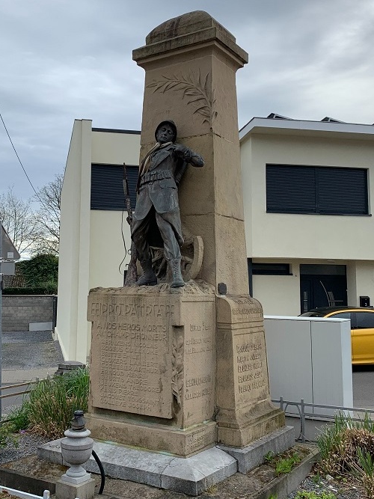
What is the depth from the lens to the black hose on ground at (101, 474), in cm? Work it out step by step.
Opposite edges: (94, 450), (102, 494)
Actual size parallel to the image plane: about 36.5 cm
Size in pixels = sqrt((102 - 94)^2 + (494 - 450)^2) = 45 px
Focal length: about 510 px
Depth = focal length * actual size / size in pixels = 510 * 36.5 / 45 = 413.7 cm
